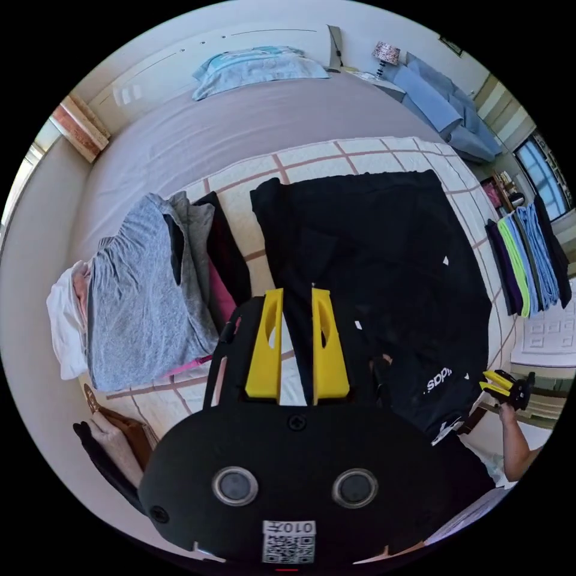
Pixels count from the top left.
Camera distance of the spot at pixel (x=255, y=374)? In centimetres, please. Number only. 6.8
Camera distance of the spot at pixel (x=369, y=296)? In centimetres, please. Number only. 26.9
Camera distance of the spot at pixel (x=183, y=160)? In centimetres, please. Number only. 31.9
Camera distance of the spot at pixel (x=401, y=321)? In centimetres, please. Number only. 25.8
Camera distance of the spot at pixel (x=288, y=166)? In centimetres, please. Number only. 31.2
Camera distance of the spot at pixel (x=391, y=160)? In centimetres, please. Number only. 32.4
